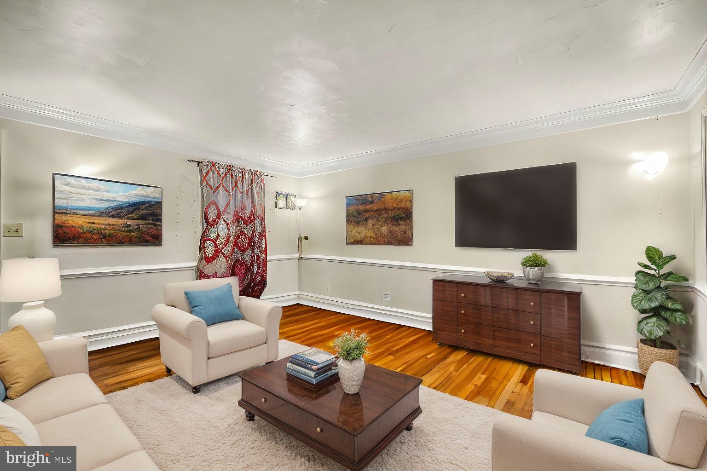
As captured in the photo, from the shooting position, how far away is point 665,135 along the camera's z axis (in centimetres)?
306

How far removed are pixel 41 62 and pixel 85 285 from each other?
236 centimetres

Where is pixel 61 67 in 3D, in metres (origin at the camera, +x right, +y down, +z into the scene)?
(-2.28, -1.31, 2.50)

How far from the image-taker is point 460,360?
3.46 metres

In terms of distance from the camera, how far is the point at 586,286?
3.44m

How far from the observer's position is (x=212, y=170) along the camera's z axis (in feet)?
15.5

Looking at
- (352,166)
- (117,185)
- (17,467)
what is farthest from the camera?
(352,166)

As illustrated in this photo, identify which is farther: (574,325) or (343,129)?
(343,129)

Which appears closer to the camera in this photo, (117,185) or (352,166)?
(117,185)

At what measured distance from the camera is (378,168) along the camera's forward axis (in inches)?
201

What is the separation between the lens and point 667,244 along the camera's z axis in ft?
10.0

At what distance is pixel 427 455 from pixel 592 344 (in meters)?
2.51

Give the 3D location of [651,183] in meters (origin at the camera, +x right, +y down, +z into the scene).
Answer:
(2.90, -0.51, 3.12)

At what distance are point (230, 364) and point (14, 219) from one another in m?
2.71

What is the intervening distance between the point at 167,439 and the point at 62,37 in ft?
8.95

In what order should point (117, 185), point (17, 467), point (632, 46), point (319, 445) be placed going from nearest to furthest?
point (17, 467) < point (319, 445) < point (632, 46) < point (117, 185)

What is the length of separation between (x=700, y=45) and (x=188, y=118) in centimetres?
444

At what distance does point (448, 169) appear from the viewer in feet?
14.4

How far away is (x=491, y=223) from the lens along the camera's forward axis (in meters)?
4.00

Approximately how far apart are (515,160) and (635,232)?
4.58 feet

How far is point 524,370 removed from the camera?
3207 mm

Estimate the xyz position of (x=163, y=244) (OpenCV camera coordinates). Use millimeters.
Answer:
(-2541, 114, 4277)
